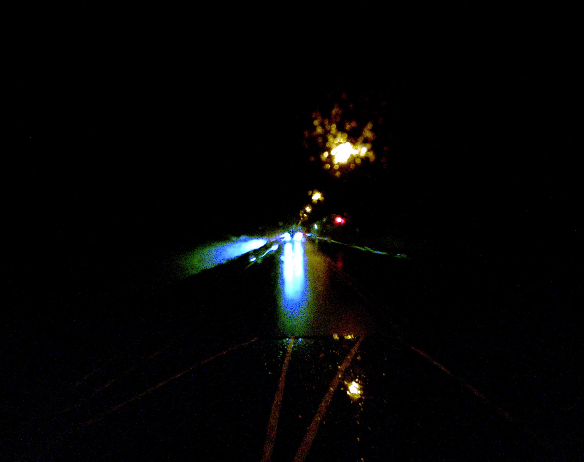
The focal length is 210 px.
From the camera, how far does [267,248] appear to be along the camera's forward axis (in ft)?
62.2

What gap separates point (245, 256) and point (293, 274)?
19.4 feet

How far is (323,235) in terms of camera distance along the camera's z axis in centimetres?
5021

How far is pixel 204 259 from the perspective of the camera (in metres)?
7.77

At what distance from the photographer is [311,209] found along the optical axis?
32193 millimetres

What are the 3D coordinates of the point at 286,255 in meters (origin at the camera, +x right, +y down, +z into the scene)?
(-0.51, 1.57, 14.60)

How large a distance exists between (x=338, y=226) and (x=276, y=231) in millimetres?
12247

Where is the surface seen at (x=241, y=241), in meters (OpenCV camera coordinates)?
(-3.32, 0.52, 13.09)

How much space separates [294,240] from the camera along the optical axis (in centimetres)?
2957

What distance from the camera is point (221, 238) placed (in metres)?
9.85

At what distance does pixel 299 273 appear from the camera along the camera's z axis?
8.14m

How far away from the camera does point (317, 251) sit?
16118 millimetres

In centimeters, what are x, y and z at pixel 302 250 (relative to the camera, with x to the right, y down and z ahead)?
(84, 146, 1767)

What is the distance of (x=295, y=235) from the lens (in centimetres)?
2966
